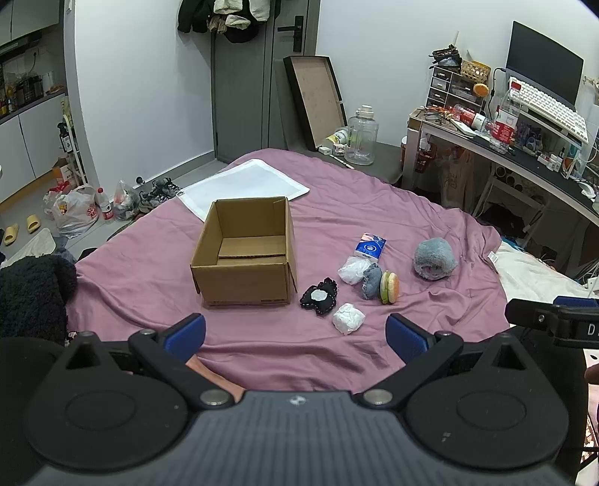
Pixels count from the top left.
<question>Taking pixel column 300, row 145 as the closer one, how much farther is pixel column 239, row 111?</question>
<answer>53.7 cm.</answer>
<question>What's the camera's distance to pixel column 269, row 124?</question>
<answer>155.3 cm.</answer>
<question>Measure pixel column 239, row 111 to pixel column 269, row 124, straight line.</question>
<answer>25.2 cm.</answer>
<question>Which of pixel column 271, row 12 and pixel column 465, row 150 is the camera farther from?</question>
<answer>Pixel column 271, row 12.</answer>
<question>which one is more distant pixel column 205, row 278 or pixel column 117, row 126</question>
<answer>Pixel column 117, row 126.</answer>
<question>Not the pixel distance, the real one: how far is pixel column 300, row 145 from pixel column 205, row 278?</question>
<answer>82.4 cm.</answer>
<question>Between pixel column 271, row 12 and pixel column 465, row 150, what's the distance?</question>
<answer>121.4 cm.</answer>
